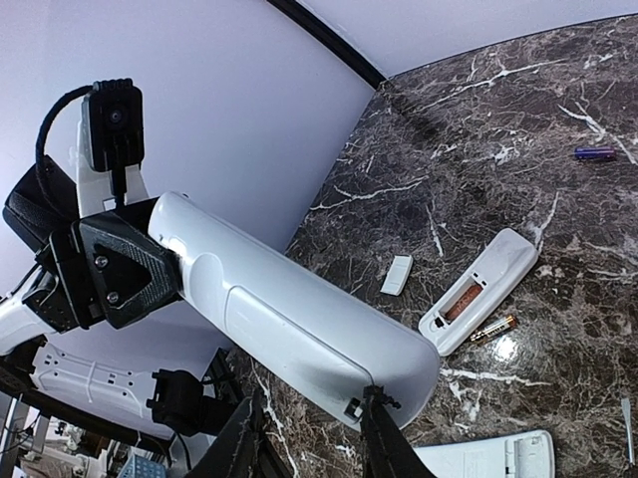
Looking from the camera, how much further away is the spot at pixel <285, 51> than the spot at pixel <93, 111>?
Options: 36.9 inches | 20.1 inches | 67.9 inches
=> 20.1 inches
Am I right that the spot at pixel <388, 442> is closer to the camera than the spot at pixel <557, 323>, or not?
Options: No | Yes
=> Yes
the spot at pixel <310, 108> or the spot at pixel <317, 413> nearer to camera
Options: the spot at pixel <310, 108> | the spot at pixel <317, 413>
=> the spot at pixel <317, 413>
